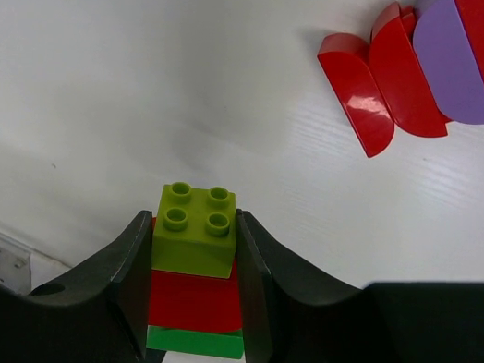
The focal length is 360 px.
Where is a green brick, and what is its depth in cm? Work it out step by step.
Position in the image: (193, 243)
Edge pixels: (190, 273), (200, 190)
Span in the image = √((200 - 190)² + (273 - 190)²) = 84 px
Actual span ≈ 3.5 cm
Distance = focal length · actual span / span in the image = 360 · 3.5 / 84 = 15.0 cm
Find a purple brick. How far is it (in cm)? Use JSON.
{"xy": [440, 40], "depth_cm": 15.2}
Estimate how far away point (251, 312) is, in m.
0.097
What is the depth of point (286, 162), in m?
0.246
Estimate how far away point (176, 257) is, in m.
0.141
